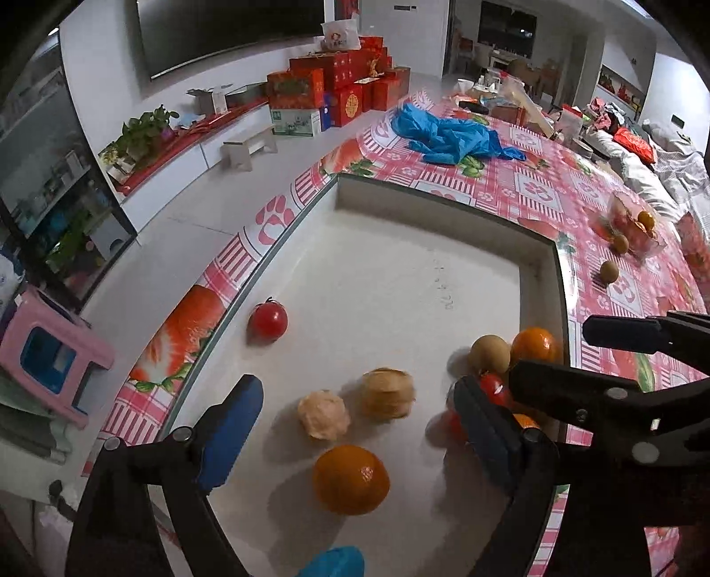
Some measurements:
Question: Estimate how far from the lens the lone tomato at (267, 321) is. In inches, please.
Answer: 6.5

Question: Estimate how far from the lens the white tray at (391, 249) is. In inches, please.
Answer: 8.7

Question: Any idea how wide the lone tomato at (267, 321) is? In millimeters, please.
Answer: 24

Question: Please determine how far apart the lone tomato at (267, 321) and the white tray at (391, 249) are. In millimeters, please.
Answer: 116

